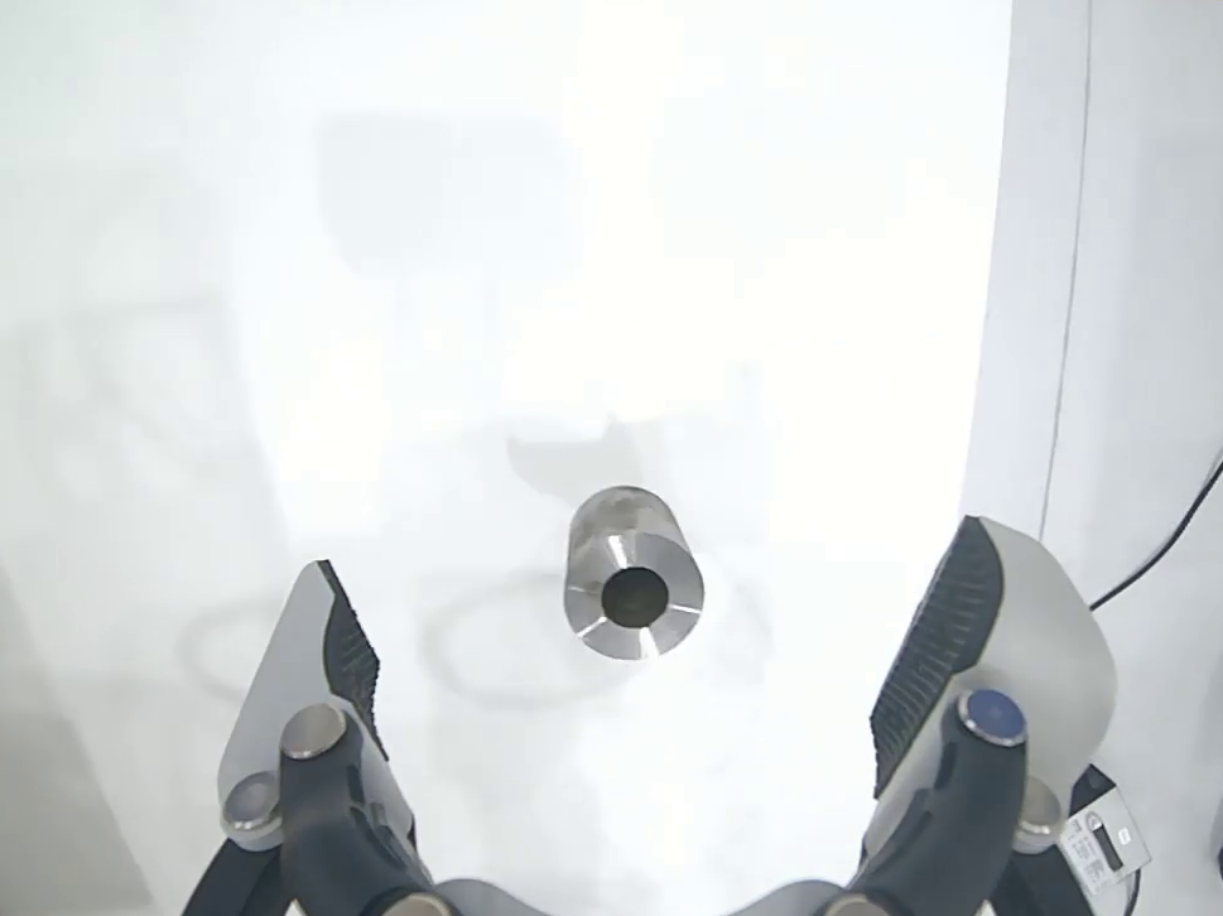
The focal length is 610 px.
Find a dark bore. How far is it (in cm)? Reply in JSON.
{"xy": [634, 592], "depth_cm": 16.1}
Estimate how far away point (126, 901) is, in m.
0.235
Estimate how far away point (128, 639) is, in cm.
20.1
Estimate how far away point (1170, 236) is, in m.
0.749
